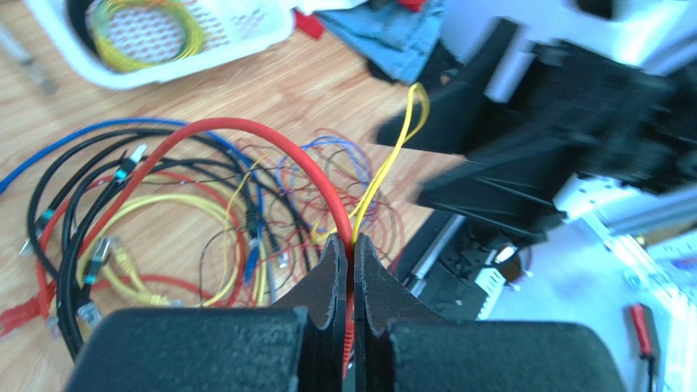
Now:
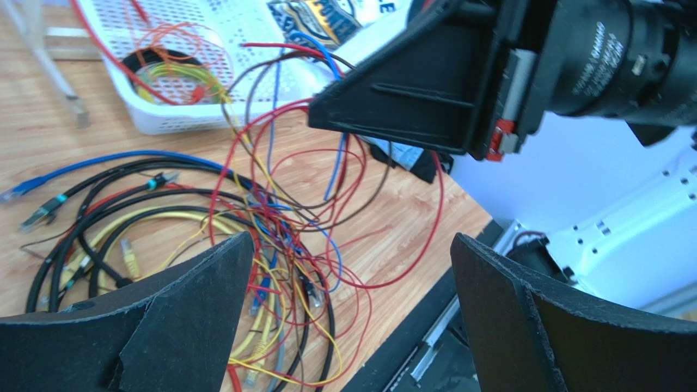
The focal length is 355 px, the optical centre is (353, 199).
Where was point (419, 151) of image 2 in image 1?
[421, 63]
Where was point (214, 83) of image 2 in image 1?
[182, 9]
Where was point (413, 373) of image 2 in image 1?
hidden
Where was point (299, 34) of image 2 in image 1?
out of view
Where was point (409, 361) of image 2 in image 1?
hidden
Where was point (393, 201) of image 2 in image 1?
hidden
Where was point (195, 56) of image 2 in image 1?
out of view
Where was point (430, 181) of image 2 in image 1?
hidden
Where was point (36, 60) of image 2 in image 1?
out of view
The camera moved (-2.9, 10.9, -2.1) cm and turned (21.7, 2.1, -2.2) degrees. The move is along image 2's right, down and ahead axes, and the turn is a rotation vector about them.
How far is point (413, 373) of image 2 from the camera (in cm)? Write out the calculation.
Same point in image 1: hidden, so can't triangulate
Estimated depth ≈ 42.3 cm
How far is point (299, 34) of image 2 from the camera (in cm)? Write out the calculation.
Same point in image 1: out of view, so can't triangulate
Estimated depth ≈ 64.0 cm
